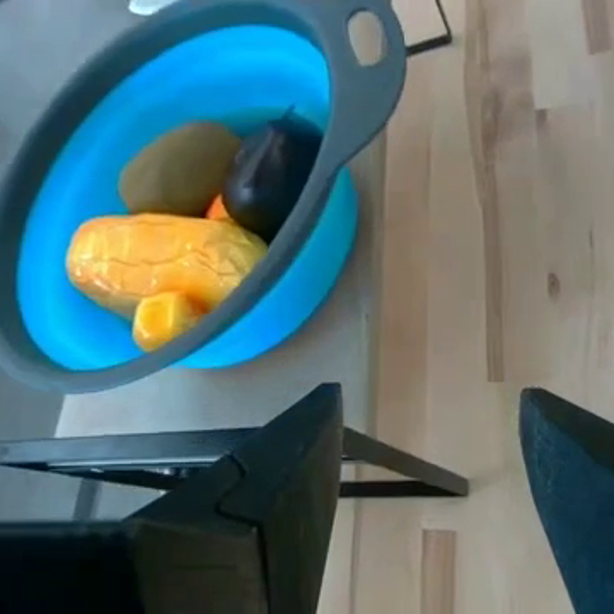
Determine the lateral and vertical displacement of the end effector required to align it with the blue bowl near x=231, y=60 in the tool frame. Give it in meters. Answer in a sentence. Aligning the claw with the blue bowl near x=231, y=60 in the gripper's frame takes 0.087 m to the left and 0.080 m up.
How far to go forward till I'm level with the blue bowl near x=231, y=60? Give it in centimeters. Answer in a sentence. The fingertips would draw level with the blue bowl near x=231, y=60 after a forward move of 20.7 cm.
